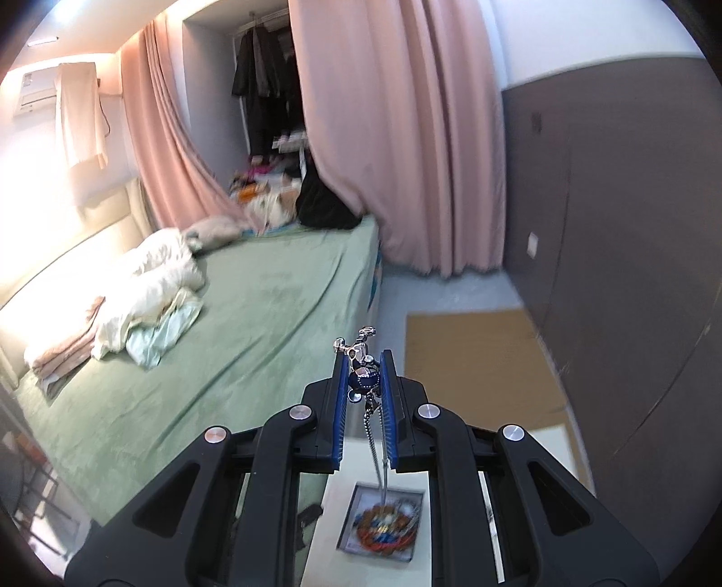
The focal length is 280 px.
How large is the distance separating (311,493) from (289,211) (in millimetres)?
1669

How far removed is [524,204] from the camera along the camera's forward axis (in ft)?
4.107

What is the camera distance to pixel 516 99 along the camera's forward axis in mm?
1013

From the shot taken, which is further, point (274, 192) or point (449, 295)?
point (274, 192)

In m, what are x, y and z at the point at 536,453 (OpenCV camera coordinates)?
(0.049, 0.046, 0.056)

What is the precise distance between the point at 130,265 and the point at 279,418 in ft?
4.612

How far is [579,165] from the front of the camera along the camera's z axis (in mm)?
681

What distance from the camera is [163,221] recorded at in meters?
1.804

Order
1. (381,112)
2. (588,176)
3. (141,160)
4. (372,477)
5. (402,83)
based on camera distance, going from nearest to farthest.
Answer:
(372,477)
(588,176)
(402,83)
(381,112)
(141,160)

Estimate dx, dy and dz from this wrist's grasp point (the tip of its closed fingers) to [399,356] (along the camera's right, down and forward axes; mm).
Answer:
(173, 275, 1126)

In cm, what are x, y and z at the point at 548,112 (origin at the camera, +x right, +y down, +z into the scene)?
(77.6, -73.3, 77.4)

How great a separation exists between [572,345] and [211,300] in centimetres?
147.3

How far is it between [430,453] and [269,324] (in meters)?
0.825

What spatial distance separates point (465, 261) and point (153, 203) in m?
2.425

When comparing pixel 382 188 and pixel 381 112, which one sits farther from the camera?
pixel 382 188

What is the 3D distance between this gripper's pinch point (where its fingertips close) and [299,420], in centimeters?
5.9

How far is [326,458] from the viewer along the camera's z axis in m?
0.065

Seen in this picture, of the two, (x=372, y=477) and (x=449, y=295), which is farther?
(x=449, y=295)

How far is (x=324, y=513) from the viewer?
34.2cm

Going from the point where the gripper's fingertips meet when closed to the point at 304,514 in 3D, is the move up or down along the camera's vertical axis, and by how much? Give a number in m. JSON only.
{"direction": "down", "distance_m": 0.194}

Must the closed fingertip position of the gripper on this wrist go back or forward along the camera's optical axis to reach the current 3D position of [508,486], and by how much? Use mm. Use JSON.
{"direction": "back", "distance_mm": 78}

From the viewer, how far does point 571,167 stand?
0.732 metres

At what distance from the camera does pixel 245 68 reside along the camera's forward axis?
142.6 centimetres

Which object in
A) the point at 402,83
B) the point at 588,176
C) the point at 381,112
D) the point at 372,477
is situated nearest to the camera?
the point at 372,477

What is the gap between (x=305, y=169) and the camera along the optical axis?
1.696m

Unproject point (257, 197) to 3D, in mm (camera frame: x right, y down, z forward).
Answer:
(-729, -649, 1775)

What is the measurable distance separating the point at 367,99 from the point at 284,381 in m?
1.446
